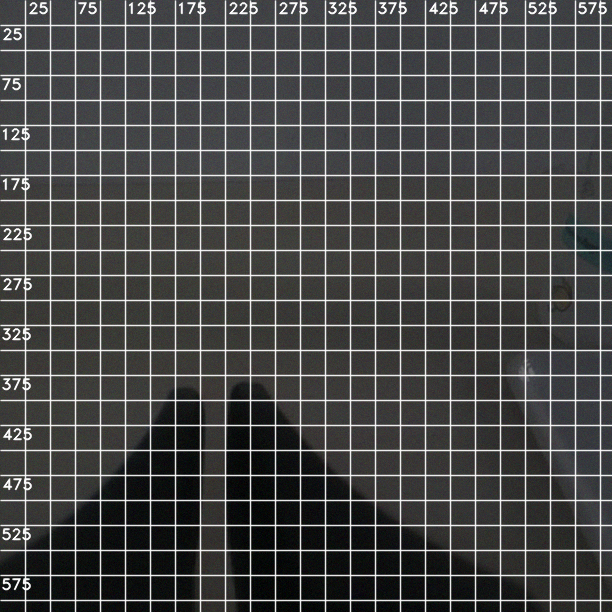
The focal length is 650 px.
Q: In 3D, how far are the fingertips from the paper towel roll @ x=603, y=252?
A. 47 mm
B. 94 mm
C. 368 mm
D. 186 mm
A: C
